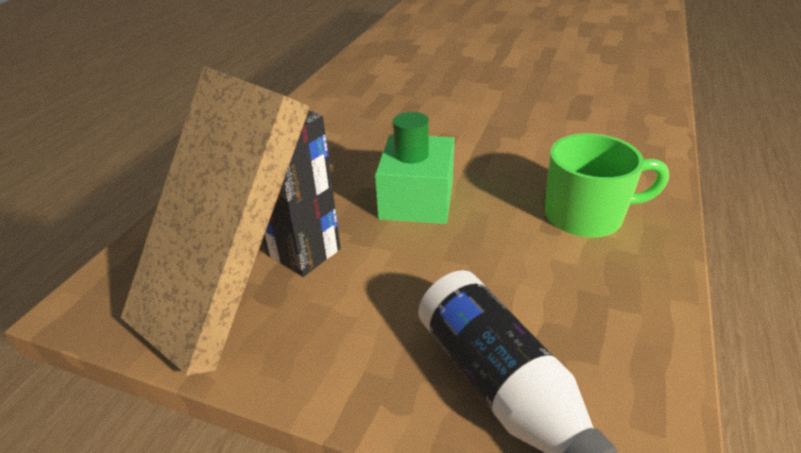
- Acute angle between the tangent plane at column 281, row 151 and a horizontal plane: 90 degrees
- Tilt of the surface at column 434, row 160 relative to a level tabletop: 0 degrees
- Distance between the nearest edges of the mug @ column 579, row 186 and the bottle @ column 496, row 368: 127 mm
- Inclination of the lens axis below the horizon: 39 degrees
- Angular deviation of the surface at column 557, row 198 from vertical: 3 degrees
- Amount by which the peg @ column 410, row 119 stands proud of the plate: 36 mm
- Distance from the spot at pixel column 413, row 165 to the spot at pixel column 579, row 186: 144 mm
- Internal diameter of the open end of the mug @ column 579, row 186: 70 mm
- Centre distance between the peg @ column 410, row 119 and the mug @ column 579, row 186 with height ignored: 163 mm
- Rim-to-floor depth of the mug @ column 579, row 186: 61 mm
